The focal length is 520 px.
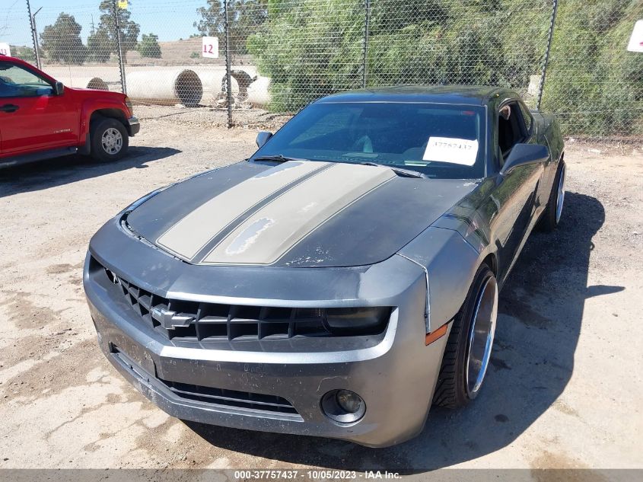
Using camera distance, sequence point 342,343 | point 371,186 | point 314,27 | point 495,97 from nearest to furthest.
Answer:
point 342,343
point 371,186
point 495,97
point 314,27

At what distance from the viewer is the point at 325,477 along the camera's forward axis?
2227mm

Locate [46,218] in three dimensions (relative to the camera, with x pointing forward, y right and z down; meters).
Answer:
(5.75, -3.05, -0.25)

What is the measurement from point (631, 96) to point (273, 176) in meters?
8.77

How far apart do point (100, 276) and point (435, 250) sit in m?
1.72

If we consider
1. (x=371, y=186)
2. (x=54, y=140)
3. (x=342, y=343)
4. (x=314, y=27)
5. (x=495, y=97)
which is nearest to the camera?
(x=342, y=343)

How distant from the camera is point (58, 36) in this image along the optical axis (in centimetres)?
1569

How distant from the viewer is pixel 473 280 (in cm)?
239

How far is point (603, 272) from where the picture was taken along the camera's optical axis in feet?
14.2

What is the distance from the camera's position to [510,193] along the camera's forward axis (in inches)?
126

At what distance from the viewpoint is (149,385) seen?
2273 mm

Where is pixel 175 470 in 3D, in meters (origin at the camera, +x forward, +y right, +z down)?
(2.28, -0.64, 1.01)

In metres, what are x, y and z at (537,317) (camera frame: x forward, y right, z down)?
(3.57, 1.49, 0.53)

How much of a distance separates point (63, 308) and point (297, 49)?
9437mm

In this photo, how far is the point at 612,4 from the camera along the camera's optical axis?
33.8 ft

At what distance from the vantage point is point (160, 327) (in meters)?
2.19

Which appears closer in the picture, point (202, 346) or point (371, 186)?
point (202, 346)

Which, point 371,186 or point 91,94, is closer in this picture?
point 371,186

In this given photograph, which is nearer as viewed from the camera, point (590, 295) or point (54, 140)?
point (590, 295)

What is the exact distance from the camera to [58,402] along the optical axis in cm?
275

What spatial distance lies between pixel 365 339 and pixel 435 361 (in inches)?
13.5

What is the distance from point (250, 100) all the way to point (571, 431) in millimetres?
12453

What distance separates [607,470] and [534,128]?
3100 millimetres
